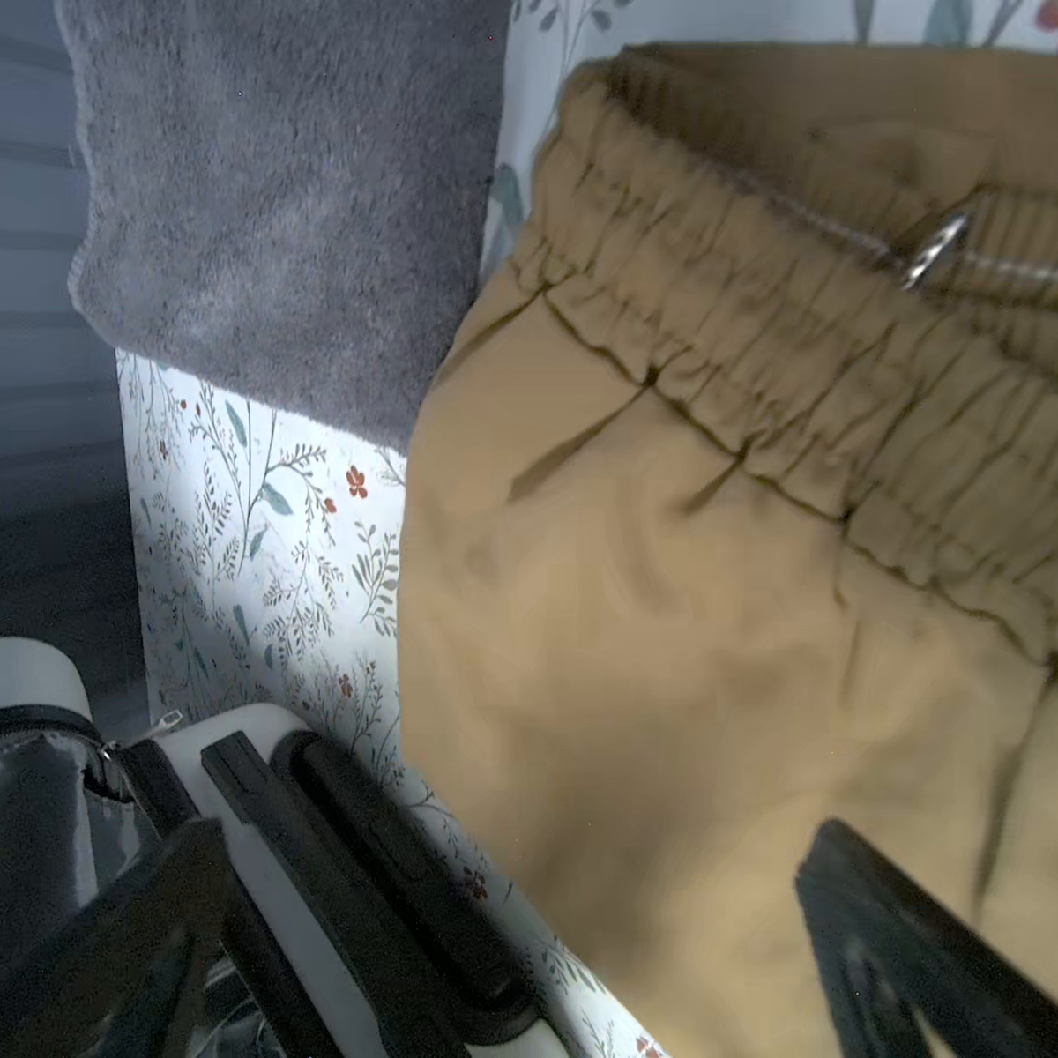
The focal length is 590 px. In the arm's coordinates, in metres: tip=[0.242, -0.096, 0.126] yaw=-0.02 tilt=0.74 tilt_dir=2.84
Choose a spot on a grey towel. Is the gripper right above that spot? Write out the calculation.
Grey towel: at (285, 130)
Going straight down, the gripper lands at: (734, 638)
Offset right in the picture: about -0.180 m
Offset up in the picture: about 0.144 m
Picture right, in the arm's axes = (cos(yaw), sin(yaw)) = (cos(-0.02), sin(-0.02)) = (1.000, -0.020)
Picture up, in the arm's axes = (-sin(yaw), cos(yaw)) = (0.020, 1.000)
Move = offset right * picture right + offset up * picture up = -0.180 * (1.000, -0.020) + 0.144 * (0.020, 1.000) = (-0.177, 0.148) m
Target = tip + move = (0.242, -0.096) + (-0.177, 0.148) = (0.065, 0.052) m
Distance to move = sqrt((-0.177)^2 + 0.148^2) = 0.231 m
Lined up (within 0.02 m)? 0.231 >= 0.02, so no
